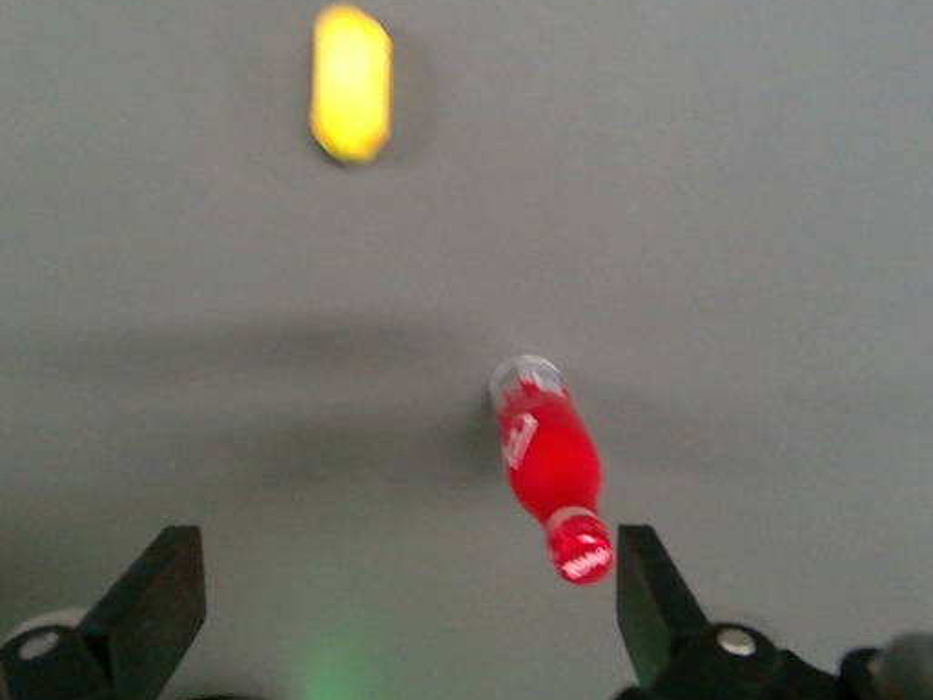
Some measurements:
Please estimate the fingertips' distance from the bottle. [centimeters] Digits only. 21.1
